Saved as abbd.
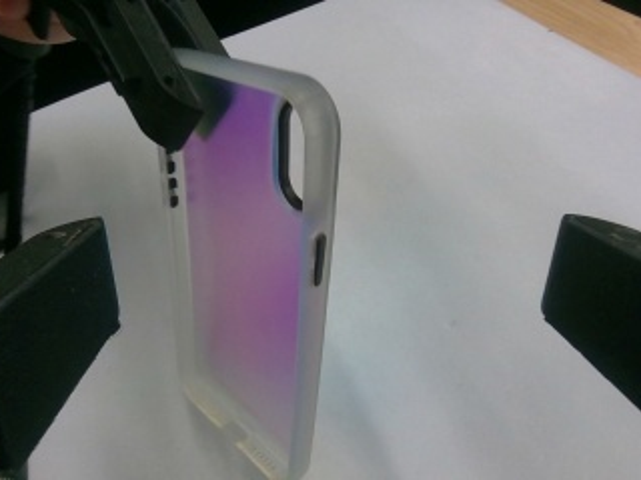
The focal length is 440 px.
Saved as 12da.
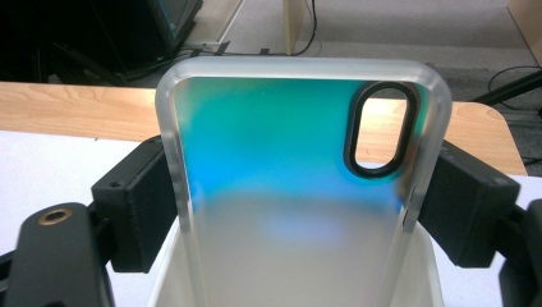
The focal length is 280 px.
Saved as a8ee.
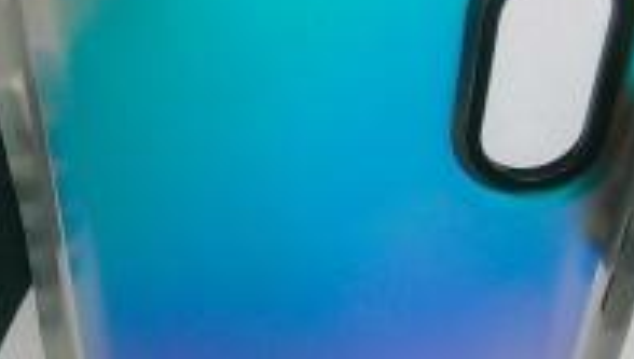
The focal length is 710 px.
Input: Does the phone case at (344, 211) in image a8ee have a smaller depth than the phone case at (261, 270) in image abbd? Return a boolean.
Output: True
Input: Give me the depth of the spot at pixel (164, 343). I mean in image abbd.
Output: 26.7 centimeters
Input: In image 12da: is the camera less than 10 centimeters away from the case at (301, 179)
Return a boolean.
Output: True
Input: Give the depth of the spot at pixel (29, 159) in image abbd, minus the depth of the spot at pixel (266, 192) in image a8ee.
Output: 31.5 centimeters
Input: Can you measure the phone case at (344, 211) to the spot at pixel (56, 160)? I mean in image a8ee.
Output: 3.4 centimeters
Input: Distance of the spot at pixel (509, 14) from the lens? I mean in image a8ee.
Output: 32.8 centimeters
